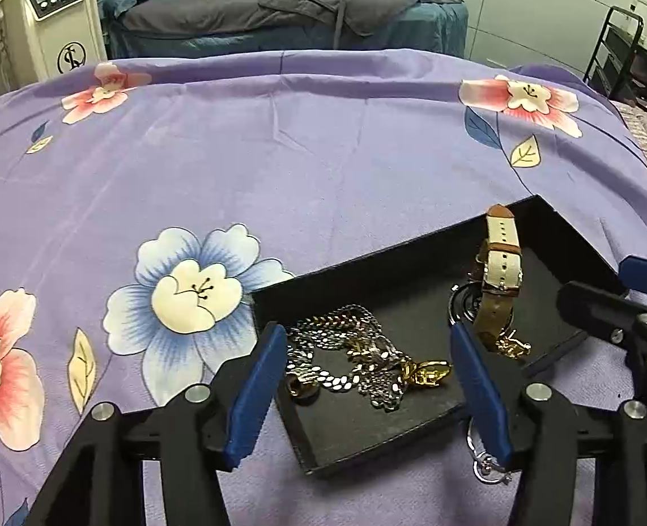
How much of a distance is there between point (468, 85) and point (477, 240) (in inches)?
9.33

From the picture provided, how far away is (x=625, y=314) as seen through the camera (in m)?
0.087

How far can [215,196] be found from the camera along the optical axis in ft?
0.911

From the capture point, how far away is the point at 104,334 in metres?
0.200

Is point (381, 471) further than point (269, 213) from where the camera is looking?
No

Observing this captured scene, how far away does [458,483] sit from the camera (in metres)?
0.136

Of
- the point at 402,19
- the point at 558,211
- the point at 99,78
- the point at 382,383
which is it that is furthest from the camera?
the point at 402,19

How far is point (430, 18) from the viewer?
0.682m

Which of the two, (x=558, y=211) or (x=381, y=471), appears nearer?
(x=381, y=471)

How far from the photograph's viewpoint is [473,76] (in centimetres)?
35.2

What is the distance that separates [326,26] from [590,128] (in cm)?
65.0

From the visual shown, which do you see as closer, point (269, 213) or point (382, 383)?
point (382, 383)

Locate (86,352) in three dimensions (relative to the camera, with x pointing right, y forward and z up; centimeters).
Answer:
(-16.2, 19.1, -6.3)

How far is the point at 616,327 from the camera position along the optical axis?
86 mm

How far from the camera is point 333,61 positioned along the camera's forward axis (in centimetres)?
38.7

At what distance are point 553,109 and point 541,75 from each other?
5.20 inches

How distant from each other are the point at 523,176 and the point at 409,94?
164 millimetres

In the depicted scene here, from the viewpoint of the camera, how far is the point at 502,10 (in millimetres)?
904

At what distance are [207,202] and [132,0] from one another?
159.5cm

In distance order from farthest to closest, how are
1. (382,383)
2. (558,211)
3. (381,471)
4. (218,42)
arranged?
(218,42)
(558,211)
(382,383)
(381,471)

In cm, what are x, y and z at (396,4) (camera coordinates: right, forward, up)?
(15.4, 64.2, 61.1)

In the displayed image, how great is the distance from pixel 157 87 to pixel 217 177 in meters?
0.262

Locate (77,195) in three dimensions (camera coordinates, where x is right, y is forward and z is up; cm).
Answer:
(-25.7, 28.7, 6.2)
